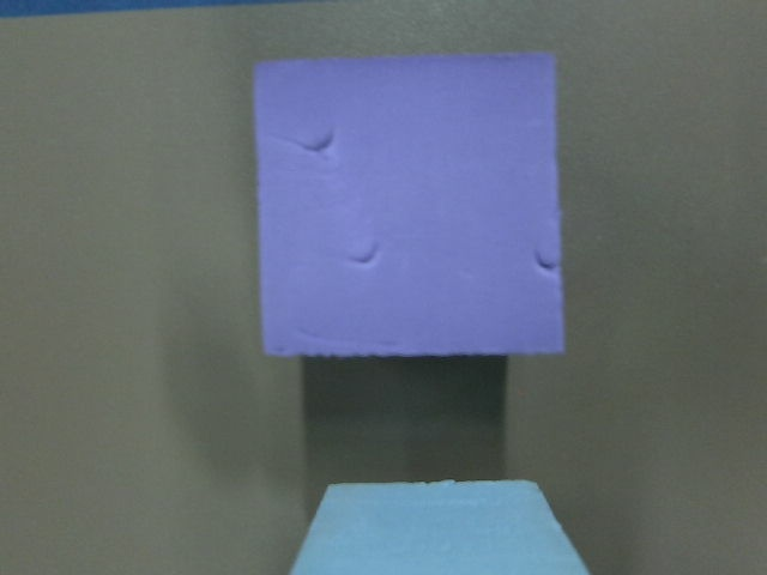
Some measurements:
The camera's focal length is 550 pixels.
Prompt: How broad is the purple block?
A. 30 millimeters
B. 60 millimeters
Response: B

